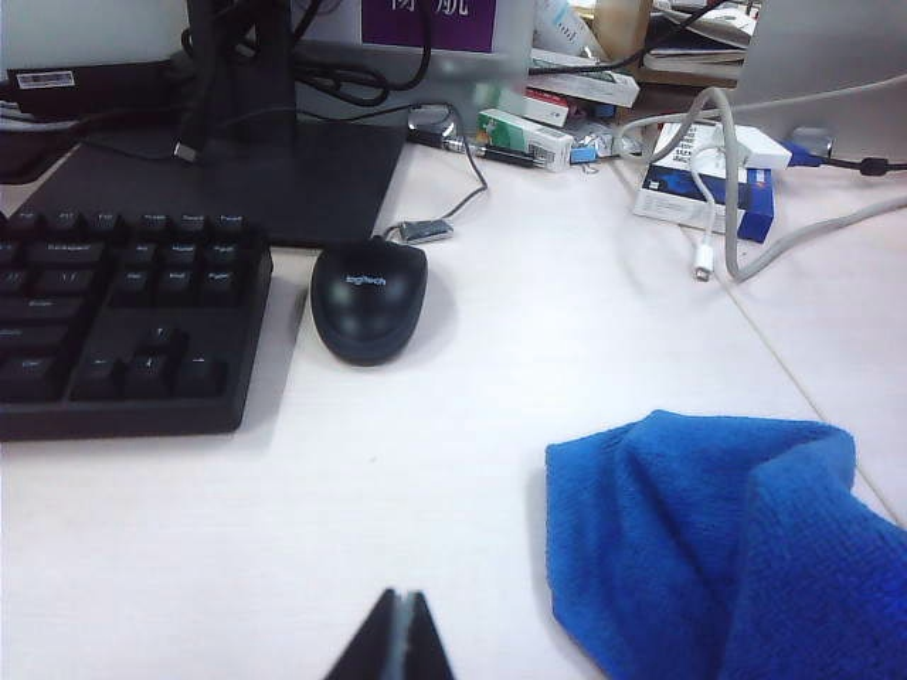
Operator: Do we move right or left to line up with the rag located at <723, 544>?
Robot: right
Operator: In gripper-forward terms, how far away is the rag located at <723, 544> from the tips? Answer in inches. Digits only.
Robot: 3.8
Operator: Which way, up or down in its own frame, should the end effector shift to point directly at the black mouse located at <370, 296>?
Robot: down
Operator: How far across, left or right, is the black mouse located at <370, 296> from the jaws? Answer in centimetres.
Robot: 4.1 to the left
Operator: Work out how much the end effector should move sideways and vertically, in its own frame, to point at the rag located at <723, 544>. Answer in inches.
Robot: 3.8 to the right, 3.5 down
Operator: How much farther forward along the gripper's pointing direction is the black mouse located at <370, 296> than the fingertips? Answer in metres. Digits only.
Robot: 0.229
